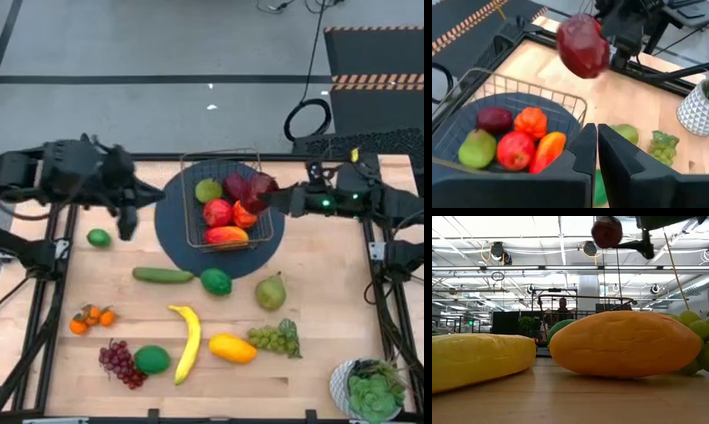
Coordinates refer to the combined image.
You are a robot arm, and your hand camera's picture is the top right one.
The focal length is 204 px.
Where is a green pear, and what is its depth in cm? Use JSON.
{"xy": [478, 148], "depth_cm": 40.6}
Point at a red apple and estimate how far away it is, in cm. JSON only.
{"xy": [515, 152], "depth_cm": 41.0}
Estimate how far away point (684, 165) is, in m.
0.550
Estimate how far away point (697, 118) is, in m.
0.589
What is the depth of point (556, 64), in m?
0.707
